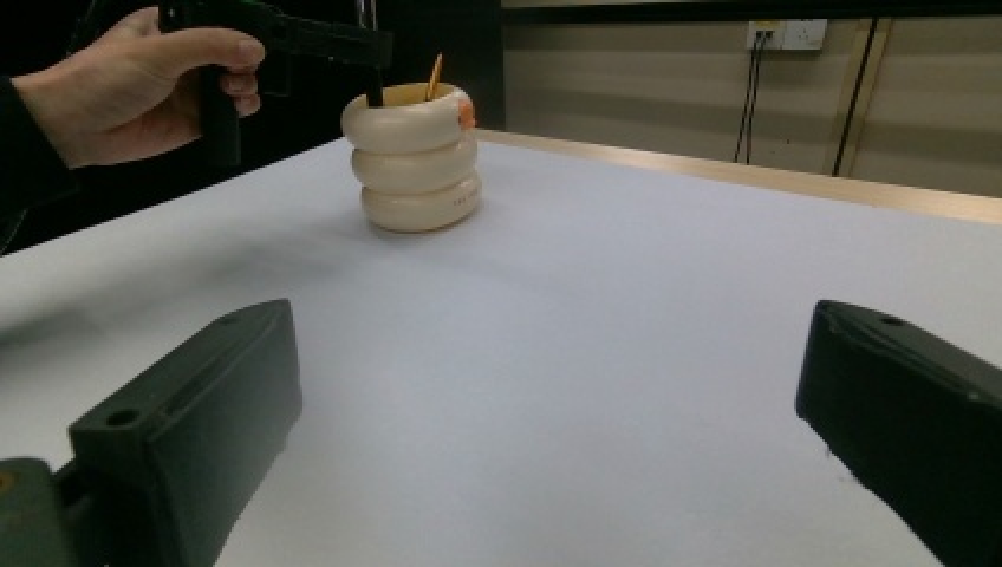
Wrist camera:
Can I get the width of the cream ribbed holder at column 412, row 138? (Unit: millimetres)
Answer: 95 millimetres
